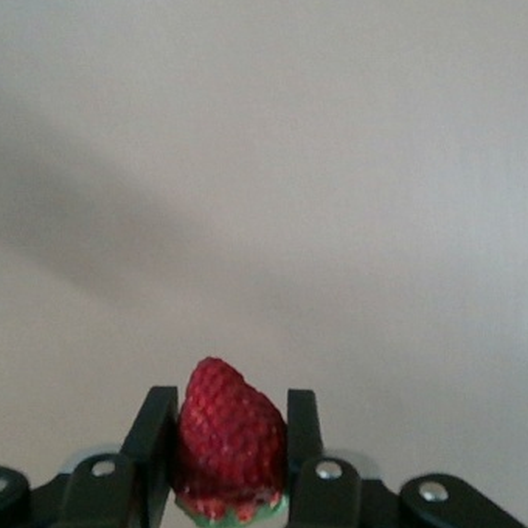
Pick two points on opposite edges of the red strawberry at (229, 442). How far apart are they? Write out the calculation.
Actual size ≈ 3.6 cm
Edges: (229, 365), (229, 527)
Apparent size = 527 - 365 = 162 px
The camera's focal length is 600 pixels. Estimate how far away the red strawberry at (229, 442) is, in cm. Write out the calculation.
Depth = focal length * actual size / apparent size = 600 * 3.6 / 162 = 13.3 cm
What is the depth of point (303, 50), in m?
0.253
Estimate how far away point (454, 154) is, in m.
0.264
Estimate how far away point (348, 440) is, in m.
0.287
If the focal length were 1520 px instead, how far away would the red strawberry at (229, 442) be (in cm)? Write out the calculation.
Depth = focal length * actual size / apparent size = 1520 * 3.6 / 162 = 33.8 cm
